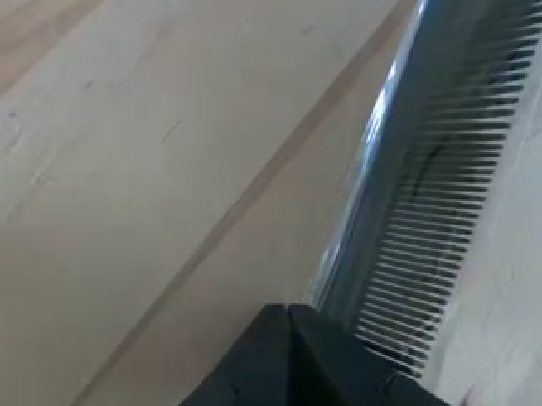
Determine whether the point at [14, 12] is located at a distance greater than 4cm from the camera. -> Yep.
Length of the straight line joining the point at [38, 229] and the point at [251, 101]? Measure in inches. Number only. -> 1.6
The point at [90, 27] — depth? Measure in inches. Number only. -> 3.2
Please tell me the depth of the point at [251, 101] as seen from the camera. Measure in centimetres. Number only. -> 9.3
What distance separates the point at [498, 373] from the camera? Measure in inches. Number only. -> 4.9
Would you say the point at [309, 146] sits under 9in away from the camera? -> Yep.
